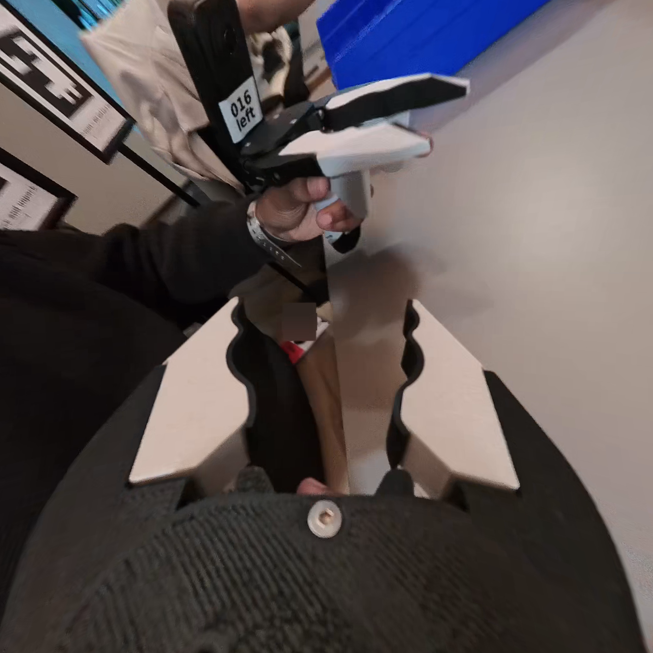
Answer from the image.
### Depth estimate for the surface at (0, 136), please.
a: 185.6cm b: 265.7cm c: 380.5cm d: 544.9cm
b

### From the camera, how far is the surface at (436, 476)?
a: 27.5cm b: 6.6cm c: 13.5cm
b

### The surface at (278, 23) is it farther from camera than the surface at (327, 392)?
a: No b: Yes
b

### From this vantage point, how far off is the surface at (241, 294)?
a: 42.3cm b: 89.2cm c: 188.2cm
c

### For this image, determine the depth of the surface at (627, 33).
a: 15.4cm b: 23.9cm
b

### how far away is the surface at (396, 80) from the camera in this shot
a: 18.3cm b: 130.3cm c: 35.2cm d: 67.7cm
a

